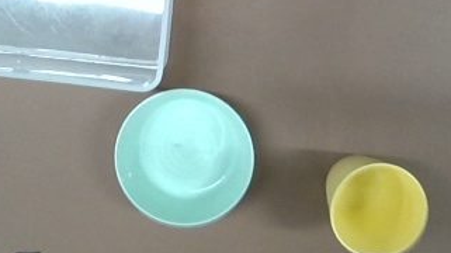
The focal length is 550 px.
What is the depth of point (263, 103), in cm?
50.5
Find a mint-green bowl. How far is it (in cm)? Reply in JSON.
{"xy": [183, 153], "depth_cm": 51.0}
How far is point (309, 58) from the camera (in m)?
0.501
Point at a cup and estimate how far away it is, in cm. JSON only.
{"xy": [377, 201], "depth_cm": 49.6}
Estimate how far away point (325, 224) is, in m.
0.513
